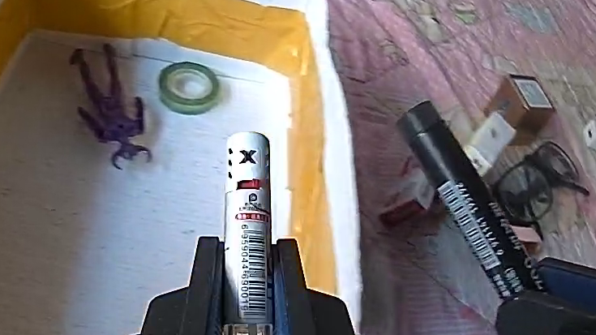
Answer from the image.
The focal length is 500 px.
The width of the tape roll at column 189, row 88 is 4.9 centimetres.
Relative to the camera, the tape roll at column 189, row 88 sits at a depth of 39.0 centimetres.
